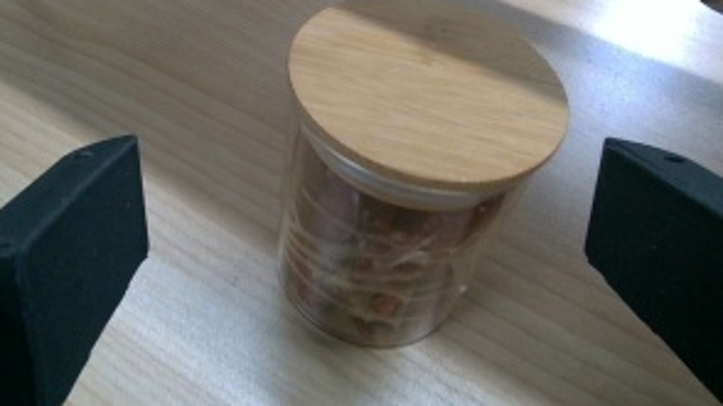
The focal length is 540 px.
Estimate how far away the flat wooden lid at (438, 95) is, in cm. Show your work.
Actual size ≈ 6.5 cm
Opposite edges: (290, 67), (565, 119)
Size in pixels = √((565 - 290)² + (119 - 67)²) = 280 px
Distance = focal length × actual size / size in pixels = 540 × 6.5 / 280 = 12.5 cm
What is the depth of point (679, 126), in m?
0.259
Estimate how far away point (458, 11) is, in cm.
15.0
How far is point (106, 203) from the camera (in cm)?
6.9
